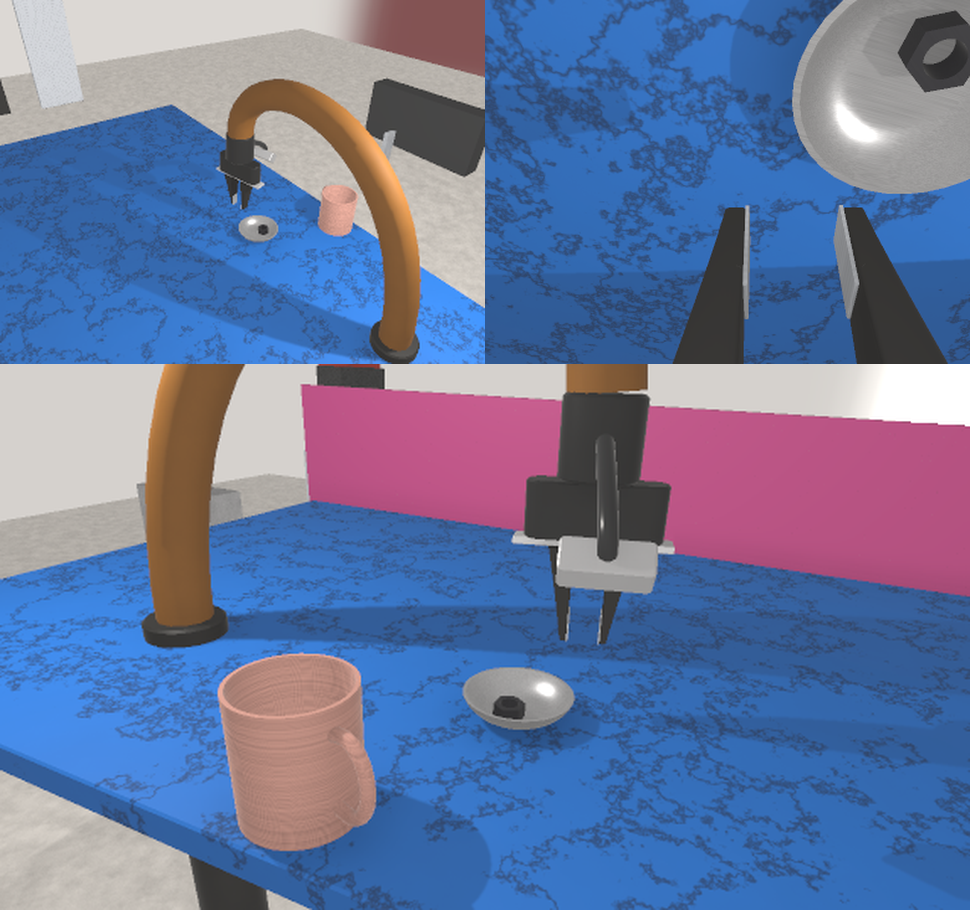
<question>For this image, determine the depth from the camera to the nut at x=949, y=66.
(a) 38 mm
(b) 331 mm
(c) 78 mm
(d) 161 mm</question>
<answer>(d)</answer>
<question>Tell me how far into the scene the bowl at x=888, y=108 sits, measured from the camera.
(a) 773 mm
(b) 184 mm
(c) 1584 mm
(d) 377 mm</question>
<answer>(b)</answer>
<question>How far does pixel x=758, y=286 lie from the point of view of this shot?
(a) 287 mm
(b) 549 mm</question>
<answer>(a)</answer>
